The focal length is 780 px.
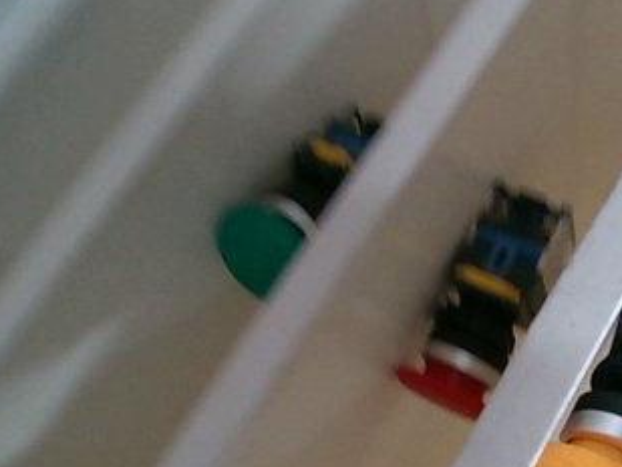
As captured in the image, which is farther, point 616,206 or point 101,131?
point 101,131

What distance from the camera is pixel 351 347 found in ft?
0.69

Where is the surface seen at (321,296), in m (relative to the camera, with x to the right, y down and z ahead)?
(0.003, 0.015, 0.183)

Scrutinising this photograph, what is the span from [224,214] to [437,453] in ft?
0.49

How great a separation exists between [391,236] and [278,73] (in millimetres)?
72

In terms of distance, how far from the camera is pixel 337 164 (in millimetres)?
253

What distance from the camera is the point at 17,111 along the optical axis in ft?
0.84

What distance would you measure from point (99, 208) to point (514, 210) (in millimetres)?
120

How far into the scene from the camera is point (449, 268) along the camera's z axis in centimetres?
24.3

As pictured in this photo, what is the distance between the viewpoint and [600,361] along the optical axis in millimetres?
192

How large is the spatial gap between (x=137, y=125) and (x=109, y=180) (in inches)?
0.65

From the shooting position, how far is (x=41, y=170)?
26.3 centimetres

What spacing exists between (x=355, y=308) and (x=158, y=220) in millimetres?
66

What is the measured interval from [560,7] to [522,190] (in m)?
0.07

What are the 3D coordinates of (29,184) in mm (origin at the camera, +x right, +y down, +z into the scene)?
(-86, -14, 262)

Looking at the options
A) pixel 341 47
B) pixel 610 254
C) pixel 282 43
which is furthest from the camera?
pixel 341 47

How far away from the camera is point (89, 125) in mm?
269

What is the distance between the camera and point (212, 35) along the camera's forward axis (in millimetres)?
220

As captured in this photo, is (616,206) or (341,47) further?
(341,47)

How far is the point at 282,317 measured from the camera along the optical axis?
18.2cm

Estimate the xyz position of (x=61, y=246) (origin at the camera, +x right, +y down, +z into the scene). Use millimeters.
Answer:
(-61, 4, 206)

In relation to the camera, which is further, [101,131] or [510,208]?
[101,131]

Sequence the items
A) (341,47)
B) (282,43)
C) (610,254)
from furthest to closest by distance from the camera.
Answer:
1. (341,47)
2. (282,43)
3. (610,254)
